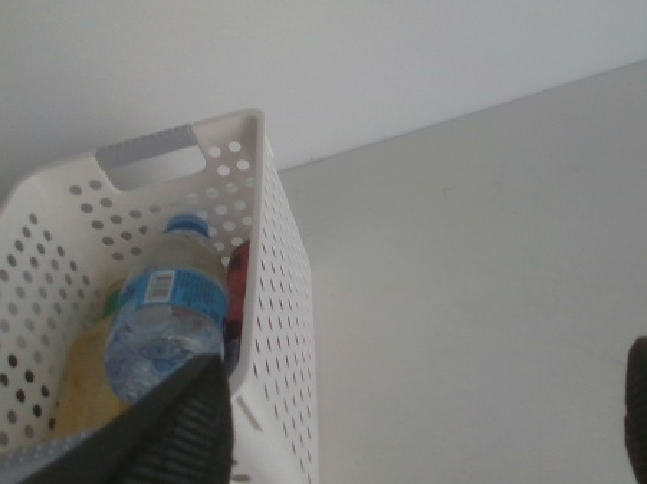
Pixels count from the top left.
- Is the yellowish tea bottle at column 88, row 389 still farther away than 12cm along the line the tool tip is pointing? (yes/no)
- Yes.
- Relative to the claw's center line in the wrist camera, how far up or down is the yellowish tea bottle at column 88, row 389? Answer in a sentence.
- The vertical component of the yellowish tea bottle at column 88, row 389's offset from the gripper axis, in the wrist image, is 19.1cm down.
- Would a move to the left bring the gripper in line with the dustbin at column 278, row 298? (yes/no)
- Yes.
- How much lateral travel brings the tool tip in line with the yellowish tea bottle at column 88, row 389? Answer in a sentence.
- I need to move sideways to line up with the yellowish tea bottle at column 88, row 389, and the move is 22.0cm left.
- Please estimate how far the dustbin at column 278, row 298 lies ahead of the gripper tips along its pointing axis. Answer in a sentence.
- In the gripper's forward direction, the gap from the tips to the dustbin at column 278, row 298 measures 23.6cm.
